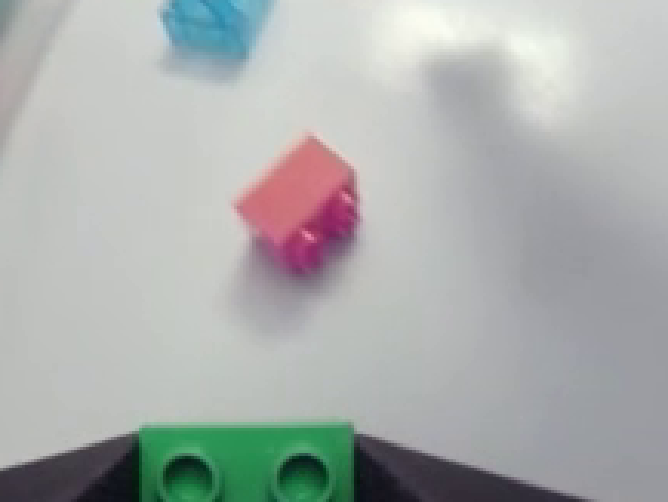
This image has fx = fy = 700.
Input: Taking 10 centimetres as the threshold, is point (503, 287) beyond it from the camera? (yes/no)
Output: yes
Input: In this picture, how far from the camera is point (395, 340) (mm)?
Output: 216 millimetres
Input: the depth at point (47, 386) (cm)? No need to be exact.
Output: 22 centimetres
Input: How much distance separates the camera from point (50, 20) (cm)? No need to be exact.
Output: 25 centimetres
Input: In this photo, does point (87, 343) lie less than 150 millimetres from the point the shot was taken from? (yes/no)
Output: no
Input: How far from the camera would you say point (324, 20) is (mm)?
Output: 253 millimetres
